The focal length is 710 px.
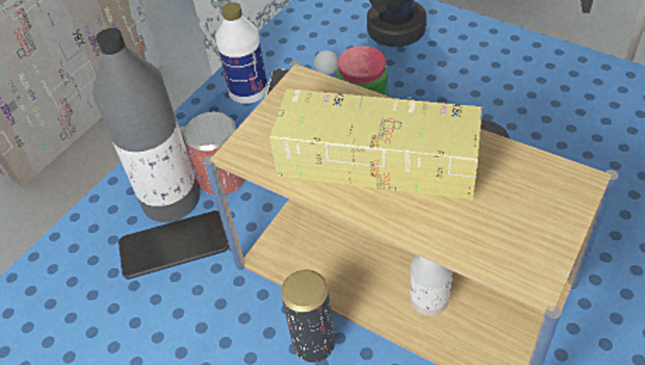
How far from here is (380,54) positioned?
1.08 metres

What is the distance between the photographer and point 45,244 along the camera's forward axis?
1022 millimetres

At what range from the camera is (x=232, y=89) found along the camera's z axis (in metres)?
1.16

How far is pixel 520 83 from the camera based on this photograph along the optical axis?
1.16m

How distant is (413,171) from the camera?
0.72 metres

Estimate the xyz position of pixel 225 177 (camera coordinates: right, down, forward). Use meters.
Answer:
(-0.140, -0.008, 1.021)

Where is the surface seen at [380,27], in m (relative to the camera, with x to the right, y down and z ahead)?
(0.101, -0.270, 1.219)

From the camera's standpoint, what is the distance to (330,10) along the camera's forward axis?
1316 millimetres

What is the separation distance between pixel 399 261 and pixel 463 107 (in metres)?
0.29

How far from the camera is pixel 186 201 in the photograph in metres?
1.02

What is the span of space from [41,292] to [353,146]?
522 millimetres

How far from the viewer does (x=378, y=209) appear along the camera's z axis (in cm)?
74.2

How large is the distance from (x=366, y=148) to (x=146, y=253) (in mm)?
422

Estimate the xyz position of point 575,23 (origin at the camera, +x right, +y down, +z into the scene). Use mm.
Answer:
(964, -608, 2670)

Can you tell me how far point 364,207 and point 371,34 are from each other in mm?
575

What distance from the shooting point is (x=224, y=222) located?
2.908 ft
